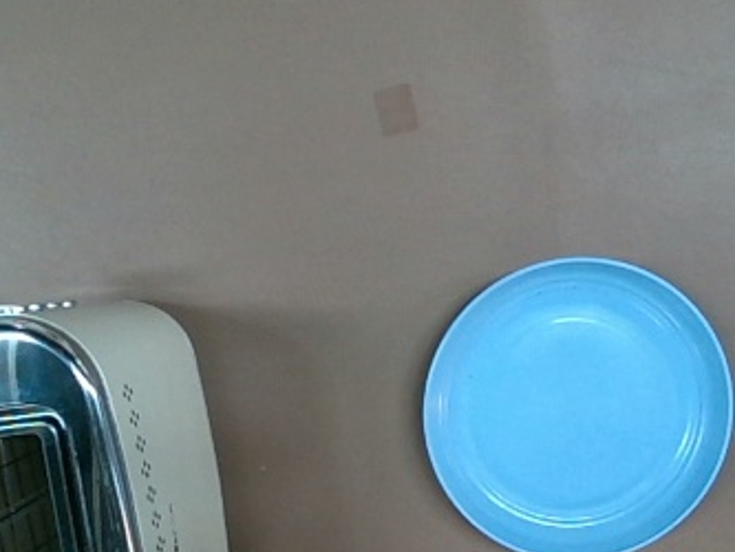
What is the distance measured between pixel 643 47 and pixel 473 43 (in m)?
0.108

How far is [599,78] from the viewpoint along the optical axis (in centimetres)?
55.7

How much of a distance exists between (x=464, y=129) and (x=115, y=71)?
22.6 cm

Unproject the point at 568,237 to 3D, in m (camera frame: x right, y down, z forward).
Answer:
(0.131, -0.024, 0.558)

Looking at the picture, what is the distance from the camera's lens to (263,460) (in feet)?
1.872

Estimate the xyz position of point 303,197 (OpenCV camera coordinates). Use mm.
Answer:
(-41, -49, 568)

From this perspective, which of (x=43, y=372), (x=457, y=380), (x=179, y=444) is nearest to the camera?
(x=43, y=372)

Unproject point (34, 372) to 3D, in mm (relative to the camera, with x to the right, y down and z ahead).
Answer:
(-150, 44, 389)

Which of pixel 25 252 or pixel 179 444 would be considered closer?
pixel 179 444

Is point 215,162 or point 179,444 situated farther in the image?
point 215,162

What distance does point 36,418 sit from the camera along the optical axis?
1.284 ft

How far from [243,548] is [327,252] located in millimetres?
209

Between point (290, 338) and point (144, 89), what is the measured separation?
0.184m

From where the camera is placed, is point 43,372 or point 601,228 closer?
point 43,372

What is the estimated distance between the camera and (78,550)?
39.3 cm

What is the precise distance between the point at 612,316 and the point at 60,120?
378 mm

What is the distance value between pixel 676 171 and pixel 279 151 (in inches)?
10.09

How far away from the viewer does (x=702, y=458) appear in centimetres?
53.9

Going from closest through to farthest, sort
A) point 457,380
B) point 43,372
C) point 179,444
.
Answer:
point 43,372
point 179,444
point 457,380

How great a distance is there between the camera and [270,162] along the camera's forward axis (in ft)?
1.865

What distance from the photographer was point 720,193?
1.814 feet

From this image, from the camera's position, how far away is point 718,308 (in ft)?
1.817

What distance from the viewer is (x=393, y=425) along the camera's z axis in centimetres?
56.6
